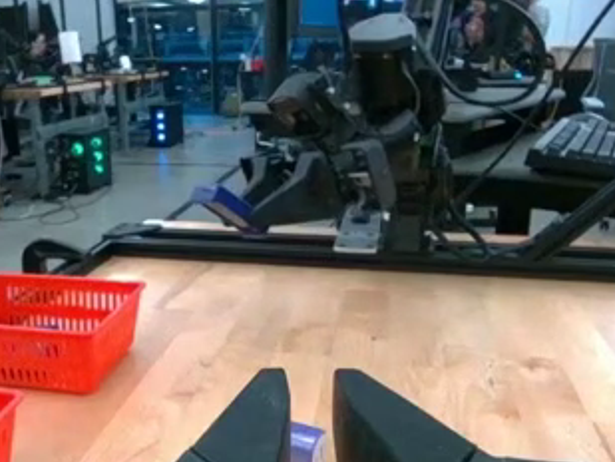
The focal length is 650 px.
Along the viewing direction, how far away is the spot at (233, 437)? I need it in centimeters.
7.7 cm
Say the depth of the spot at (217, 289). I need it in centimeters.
68.8 cm
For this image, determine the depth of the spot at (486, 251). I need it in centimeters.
75.5 cm
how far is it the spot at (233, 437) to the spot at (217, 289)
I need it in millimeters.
618 mm
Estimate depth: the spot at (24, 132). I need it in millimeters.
4251 mm
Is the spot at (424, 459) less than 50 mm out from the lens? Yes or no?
No
